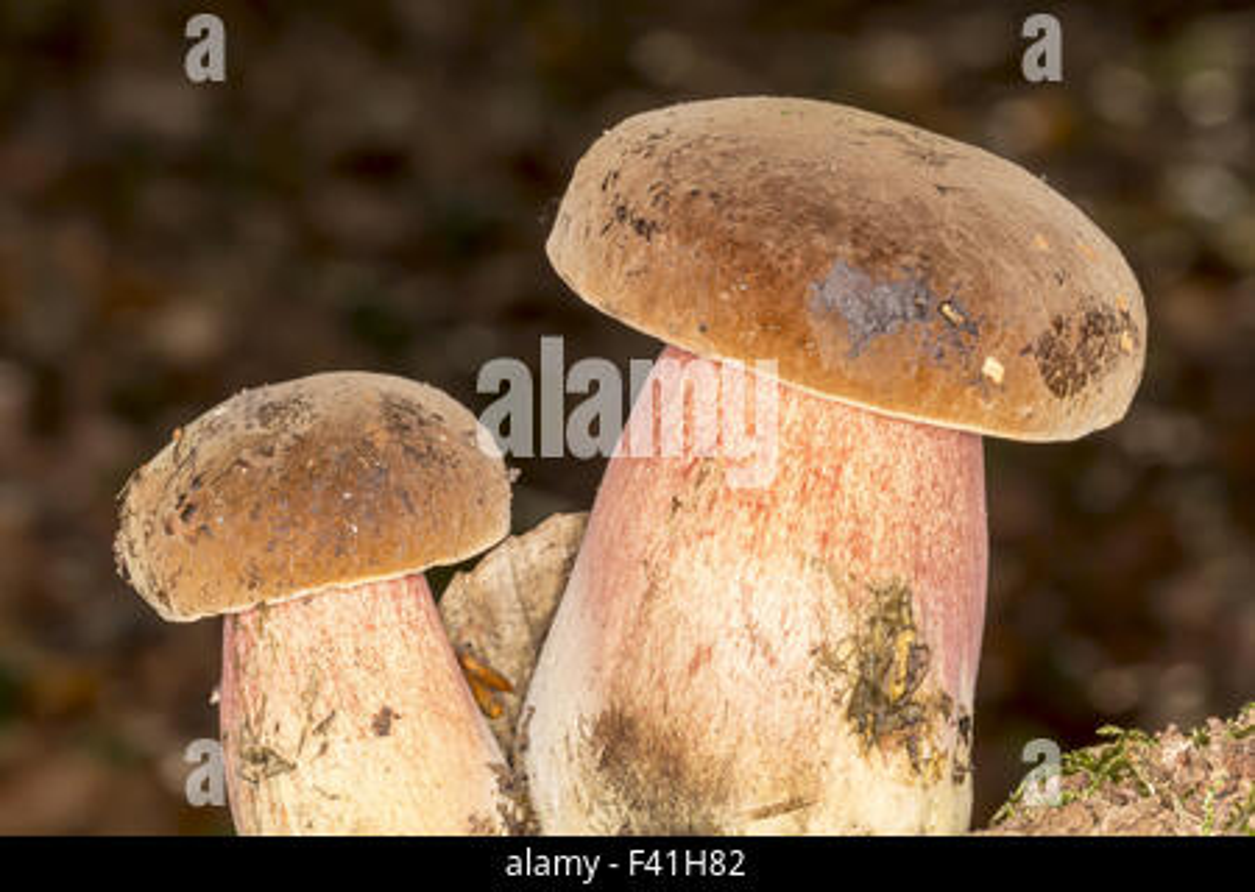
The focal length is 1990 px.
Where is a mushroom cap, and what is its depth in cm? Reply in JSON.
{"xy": [860, 266], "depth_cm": 30.4}
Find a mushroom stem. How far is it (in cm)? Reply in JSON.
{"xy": [768, 634], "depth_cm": 33.0}
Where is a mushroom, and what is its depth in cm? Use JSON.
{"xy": [865, 461], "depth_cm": 33.3}
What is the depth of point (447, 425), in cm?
34.0
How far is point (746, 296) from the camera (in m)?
0.304
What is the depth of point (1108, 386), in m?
0.324
